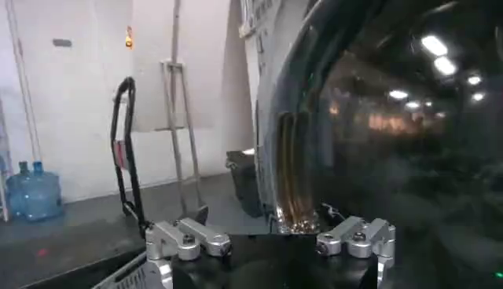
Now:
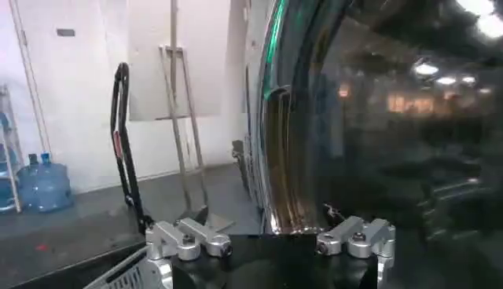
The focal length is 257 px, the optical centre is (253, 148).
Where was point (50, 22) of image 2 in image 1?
[48, 33]
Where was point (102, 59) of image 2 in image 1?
[98, 70]
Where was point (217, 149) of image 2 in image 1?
[211, 159]
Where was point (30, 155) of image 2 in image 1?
[20, 163]
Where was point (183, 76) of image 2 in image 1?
[182, 90]
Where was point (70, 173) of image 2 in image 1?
[62, 182]
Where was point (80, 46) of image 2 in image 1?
[76, 58]
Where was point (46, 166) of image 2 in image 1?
[38, 175]
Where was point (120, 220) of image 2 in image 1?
[119, 227]
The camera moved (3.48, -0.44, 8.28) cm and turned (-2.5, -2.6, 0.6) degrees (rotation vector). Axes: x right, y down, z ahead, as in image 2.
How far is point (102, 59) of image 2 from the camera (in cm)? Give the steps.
Same point in image 1: (98, 70)
Lens distortion: small
Without the rotation = (98, 70) rotated by (2.5, 2.6, -0.6) degrees = (111, 61)
Parallax in x = 111 - 102 = 9 px, too small to triangulate
Depth ≈ 260.2 cm
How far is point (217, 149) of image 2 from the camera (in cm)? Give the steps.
Same point in image 1: (211, 159)
Lens distortion: small
Without the rotation = (211, 159) rotated by (2.5, 2.6, -0.6) degrees = (223, 148)
Parallax in x = 223 - 217 = 6 px, too small to triangulate
Depth ≈ 304.6 cm
